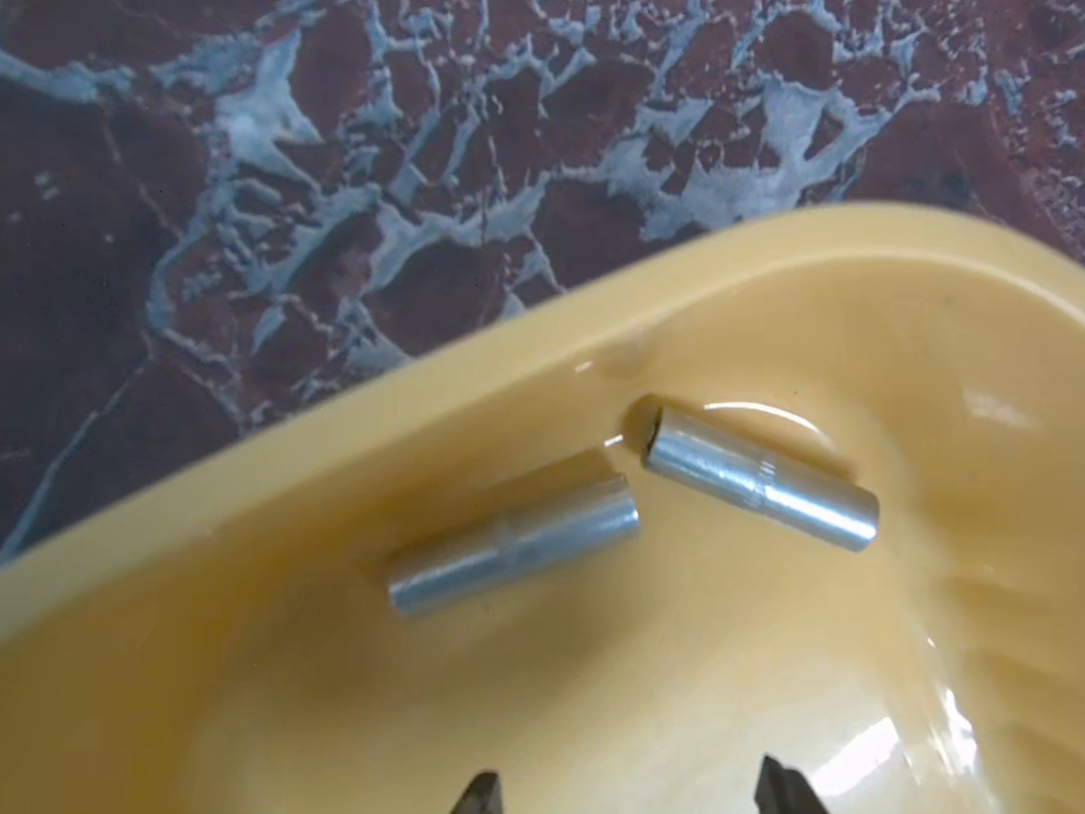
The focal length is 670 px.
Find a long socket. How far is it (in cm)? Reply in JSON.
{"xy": [527, 540], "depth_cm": 11.9}
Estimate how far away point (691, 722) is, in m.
0.133
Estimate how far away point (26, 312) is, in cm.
12.1
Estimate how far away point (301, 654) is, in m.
0.123
